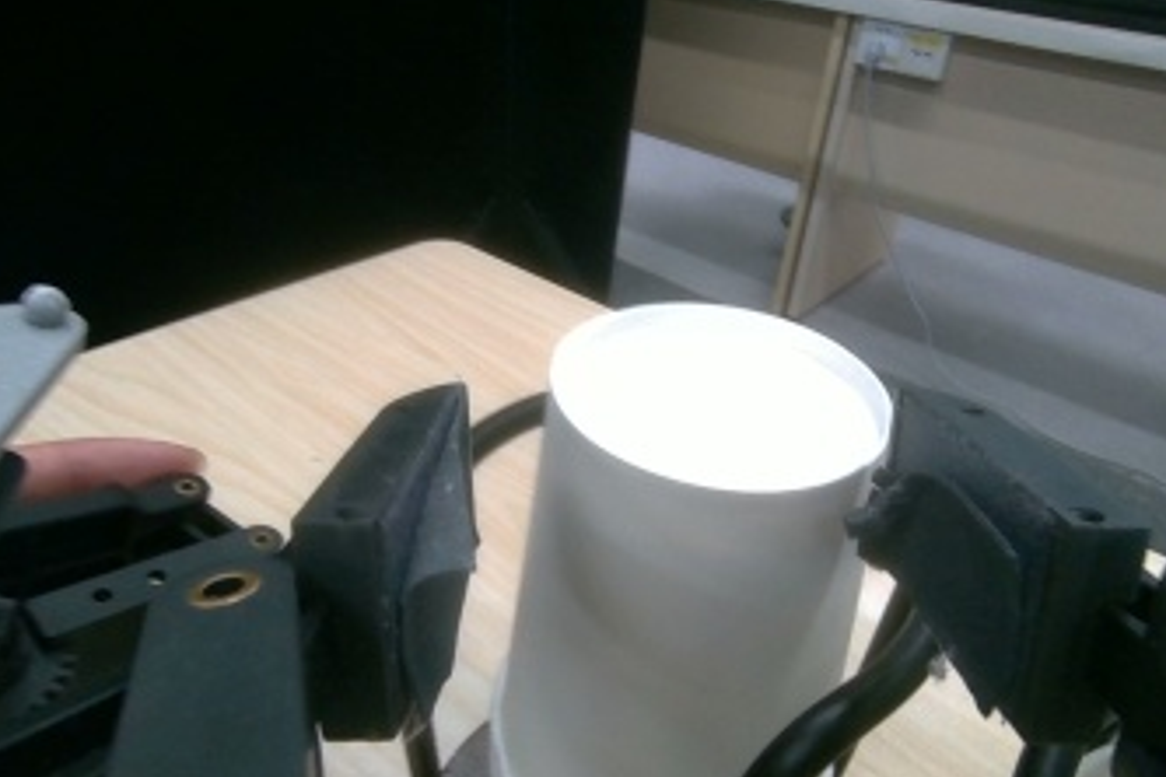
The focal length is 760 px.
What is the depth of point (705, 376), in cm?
14.0
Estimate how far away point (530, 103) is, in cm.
120.8
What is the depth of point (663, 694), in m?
0.128
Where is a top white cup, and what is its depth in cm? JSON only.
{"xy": [691, 526], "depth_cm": 11.5}
